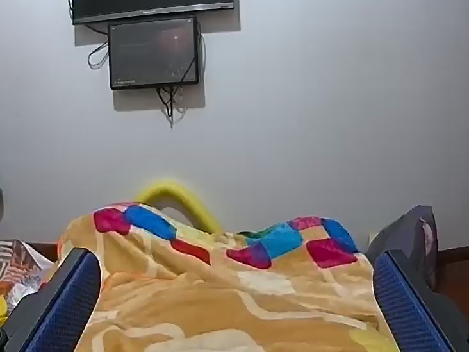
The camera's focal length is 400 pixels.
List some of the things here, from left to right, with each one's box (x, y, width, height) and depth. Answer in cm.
- yellow foam tube: [135, 180, 87, 53]; 174.9 cm
- dark gray bag: [366, 205, 72, 85]; 152.9 cm

